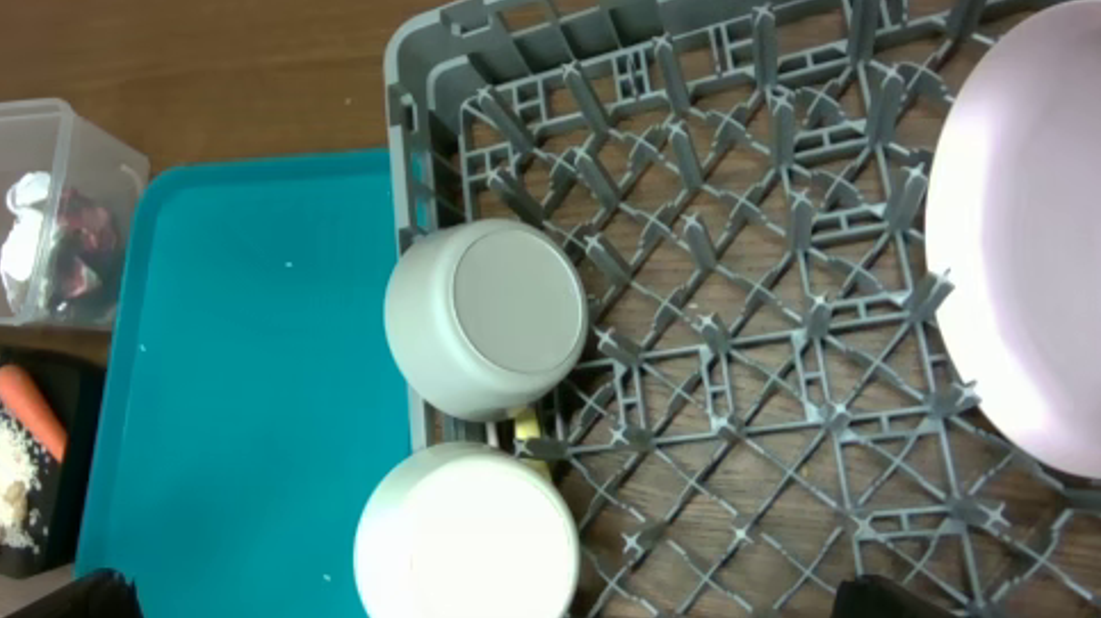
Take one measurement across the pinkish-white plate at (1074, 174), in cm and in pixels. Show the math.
Actual size ≈ 18.1 cm
Edge pixels: (1072, 3), (1072, 470)
Size in pixels = 470 − 3 = 467 px
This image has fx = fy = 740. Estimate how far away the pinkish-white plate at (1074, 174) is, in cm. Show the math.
Distance = focal length × actual size / size in pixels = 740 × 18.1 / 467 = 28.7 cm
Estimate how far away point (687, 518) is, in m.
0.429
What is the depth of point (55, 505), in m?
0.595
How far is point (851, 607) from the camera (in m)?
0.091
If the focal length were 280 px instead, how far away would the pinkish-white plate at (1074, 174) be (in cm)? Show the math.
Distance = focal length × actual size / size in pixels = 280 × 18.1 / 467 = 10.9 cm
